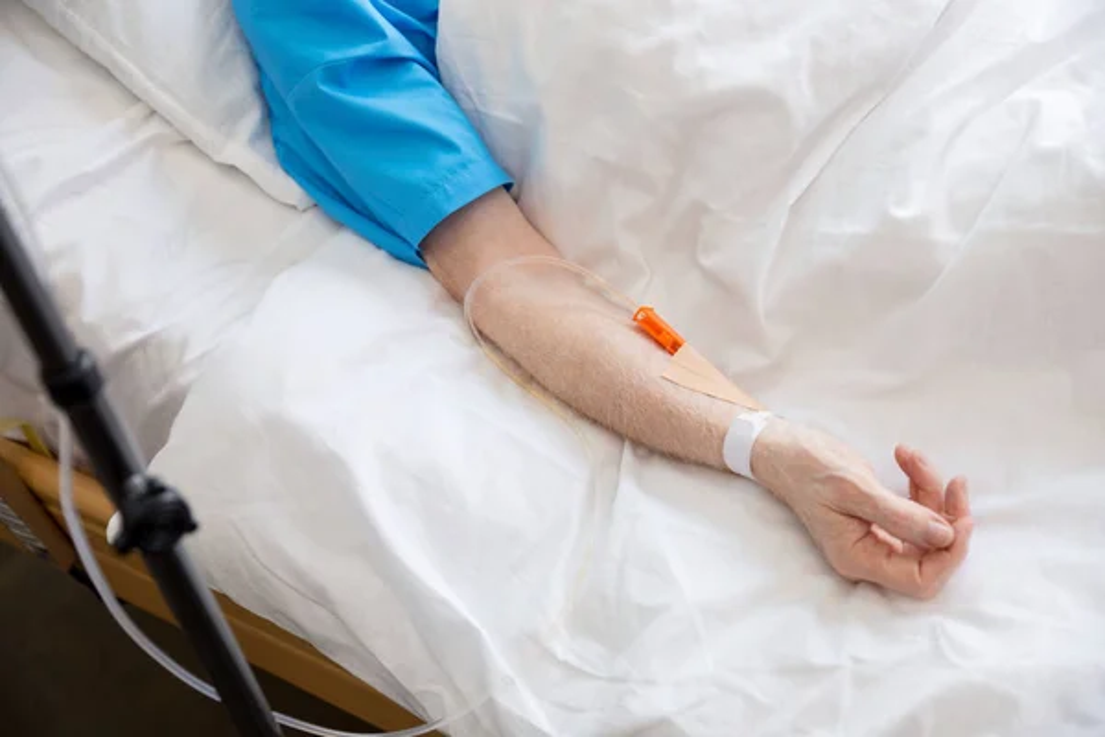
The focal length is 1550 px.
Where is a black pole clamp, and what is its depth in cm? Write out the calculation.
Pixel: (151, 516)
Endpoints: (142, 551), (161, 483)
Size in pixels = √((161 − 142)² + (551 − 483)²) = 71 px
Real size ≈ 4.0 cm
Distance = focal length × real size ÷ size in pixels = 1550 × 4.0 ÷ 71 = 87.3 cm
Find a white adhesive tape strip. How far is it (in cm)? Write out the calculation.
Pixel: (743, 441)
Endpoints: (733, 472), (754, 413)
Size in pixels = √((754 − 733)² + (472 − 413)²) = 63 px
Real size ≈ 5.1 cm
Distance = focal length × real size ÷ size in pixels = 1550 × 5.1 ÷ 63 = 125.5 cm
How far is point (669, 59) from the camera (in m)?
1.36
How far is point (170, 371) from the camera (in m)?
1.37
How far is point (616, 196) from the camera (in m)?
1.40
